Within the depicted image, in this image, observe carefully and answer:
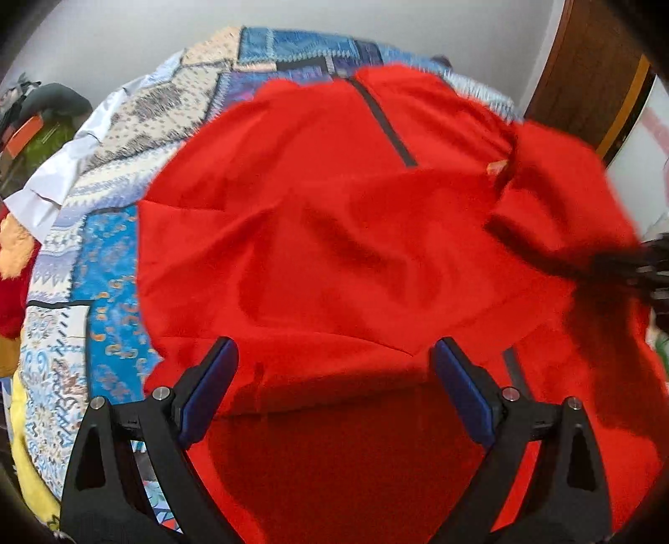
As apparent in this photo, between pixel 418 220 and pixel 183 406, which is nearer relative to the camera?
pixel 183 406

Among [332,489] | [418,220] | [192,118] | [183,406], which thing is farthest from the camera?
[192,118]

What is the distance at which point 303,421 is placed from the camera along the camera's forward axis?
13.2 centimetres

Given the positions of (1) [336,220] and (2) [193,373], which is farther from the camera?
(1) [336,220]

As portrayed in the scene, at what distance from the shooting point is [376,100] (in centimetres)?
21.6

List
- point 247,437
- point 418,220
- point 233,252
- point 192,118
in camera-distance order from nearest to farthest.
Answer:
1. point 247,437
2. point 418,220
3. point 233,252
4. point 192,118

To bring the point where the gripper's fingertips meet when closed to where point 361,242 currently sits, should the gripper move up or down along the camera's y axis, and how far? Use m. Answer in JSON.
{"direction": "up", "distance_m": 0.052}

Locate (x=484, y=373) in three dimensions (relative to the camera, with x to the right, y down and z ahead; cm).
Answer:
(5.5, 3.8, 7.8)

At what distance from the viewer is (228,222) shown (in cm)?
20.7

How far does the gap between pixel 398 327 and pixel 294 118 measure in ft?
0.681

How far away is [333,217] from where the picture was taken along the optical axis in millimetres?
165

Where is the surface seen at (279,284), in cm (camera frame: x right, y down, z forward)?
(-4.0, 1.1, 17.9)

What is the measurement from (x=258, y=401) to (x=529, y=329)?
181 millimetres

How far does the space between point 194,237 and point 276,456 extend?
0.607 feet

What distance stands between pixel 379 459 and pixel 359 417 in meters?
0.028

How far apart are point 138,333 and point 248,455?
0.494 ft

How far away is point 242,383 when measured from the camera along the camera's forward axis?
150 millimetres

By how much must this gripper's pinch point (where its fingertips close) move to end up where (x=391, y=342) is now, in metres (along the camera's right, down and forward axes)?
(0.033, 0.008, 0.012)

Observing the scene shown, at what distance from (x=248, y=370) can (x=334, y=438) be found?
0.237 ft

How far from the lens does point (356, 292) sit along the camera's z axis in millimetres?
160

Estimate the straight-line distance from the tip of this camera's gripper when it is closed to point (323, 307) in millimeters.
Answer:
36

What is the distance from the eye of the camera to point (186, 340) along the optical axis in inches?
6.70

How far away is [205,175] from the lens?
21.0 cm

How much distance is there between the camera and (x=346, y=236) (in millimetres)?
163

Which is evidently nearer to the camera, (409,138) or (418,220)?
(418,220)

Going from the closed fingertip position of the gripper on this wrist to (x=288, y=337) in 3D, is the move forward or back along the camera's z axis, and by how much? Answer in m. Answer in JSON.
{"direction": "forward", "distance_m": 0.031}

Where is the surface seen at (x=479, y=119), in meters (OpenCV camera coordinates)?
(0.163, -0.170, 0.220)
